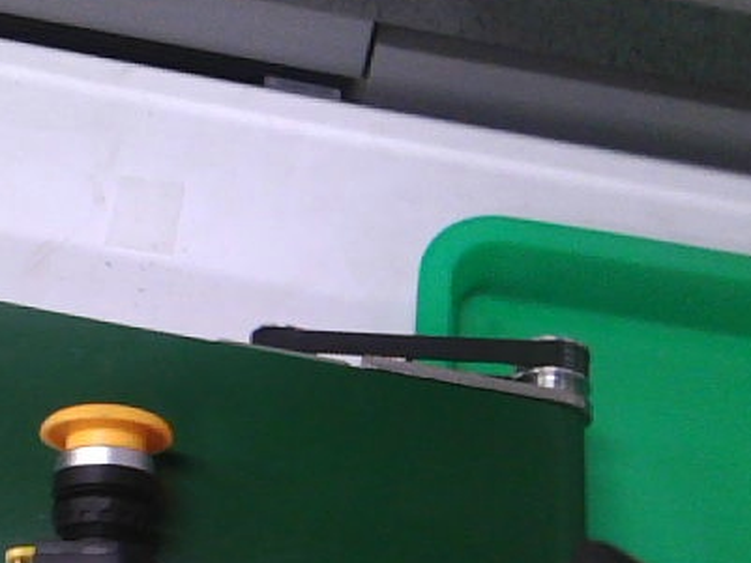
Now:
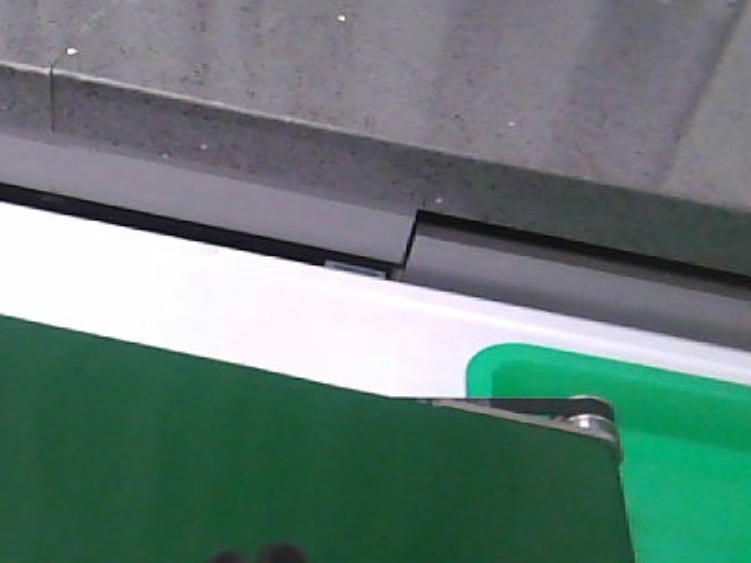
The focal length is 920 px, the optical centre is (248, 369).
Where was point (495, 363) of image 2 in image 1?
[458, 250]
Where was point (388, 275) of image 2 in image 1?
[344, 95]
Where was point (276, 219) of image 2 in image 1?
[195, 28]
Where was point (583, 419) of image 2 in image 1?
[548, 374]
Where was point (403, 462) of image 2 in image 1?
[313, 457]
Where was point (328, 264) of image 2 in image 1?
[269, 82]
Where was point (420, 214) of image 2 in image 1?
[378, 26]
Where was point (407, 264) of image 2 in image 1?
[367, 80]
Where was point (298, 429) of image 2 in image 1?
[184, 416]
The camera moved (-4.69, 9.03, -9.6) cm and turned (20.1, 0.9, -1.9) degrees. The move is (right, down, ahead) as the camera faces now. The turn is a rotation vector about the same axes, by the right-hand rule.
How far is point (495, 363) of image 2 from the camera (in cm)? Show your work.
Match in image 1: (458, 250)
Lens distortion: small
Corrected for the turn = (458, 250) rotated by (-20.1, -0.9, 1.9) degrees = (445, 584)
Shift in y = 584 - 363 = 221 px
Pixels from centre = 584 - 369 = 215 px
Depth = (focal length * move down - pixels from centre * move ahead) / shift = (920 * 9.03 - 215 * (-9.6)) / 221 = (8307.6 - (-2064)) / 221 = 10371.6 / 221 = 46.9 cm
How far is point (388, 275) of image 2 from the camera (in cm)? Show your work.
Match in image 1: (344, 95)
Lens distortion: small
Corrected for the turn = (344, 95) rotated by (-20.1, -0.9, 1.9) degrees = (329, 429)
Shift in y = 429 - 275 = 154 px
Pixels from centre = 429 - 369 = 60 px
Depth = (focal length * move down - pixels from centre * move ahead) / shift = (920 * 9.03 - 60 * (-9.6)) / 154 = (8307.6 - (-576)) / 154 = 8883.6 / 154 = 57.7 cm
